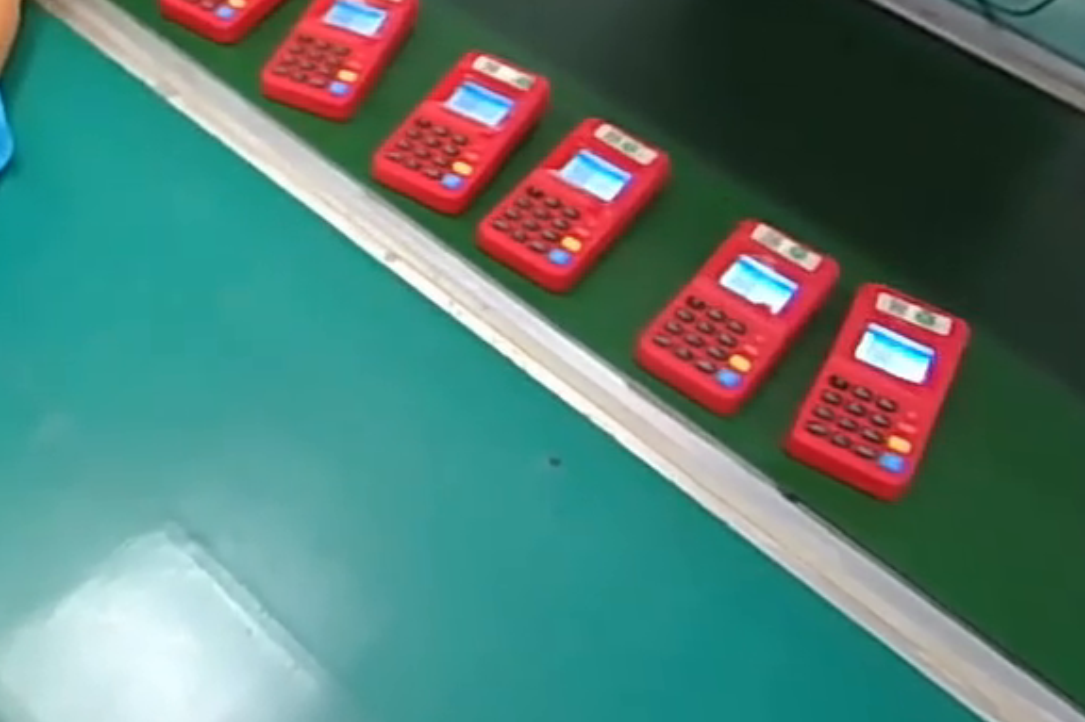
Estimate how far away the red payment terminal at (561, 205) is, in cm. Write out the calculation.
Edges: (637, 136), (512, 270)
Real span ≈ 10.7 cm
Apparent span = √((637 − 512)² + (270 − 136)²) = 183 px
Focal length ≈ 1260 px
Distance = focal length × real span ÷ apparent span = 1260 × 10.7 ÷ 183 = 73.7 cm
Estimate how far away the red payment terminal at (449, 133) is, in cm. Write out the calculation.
Edges: (517, 65), (406, 197)
Real span ≈ 10.7 cm
Apparent span = √((517 − 406)² + (197 − 65)²) = 172 px
Distance = focal length × real span ÷ apparent span = 1260 × 10.7 ÷ 172 = 78.4 cm
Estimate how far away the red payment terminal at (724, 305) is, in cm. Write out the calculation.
Edges: (791, 236), (675, 390)
Real span ≈ 10.5 cm
Apparent span = √((791 − 675)² + (390 − 236)²) = 193 px
Distance = focal length × real span ÷ apparent span = 1260 × 10.5 ÷ 193 = 68.5 cm
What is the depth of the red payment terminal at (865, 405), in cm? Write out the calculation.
Edges: (923, 302), (839, 481)
Real span ≈ 10.6 cm
Apparent span = √((923 − 839)² + (481 − 302)²) = 198 px
Distance = focal length × real span ÷ apparent span = 1260 × 10.6 ÷ 198 = 67.5 cm
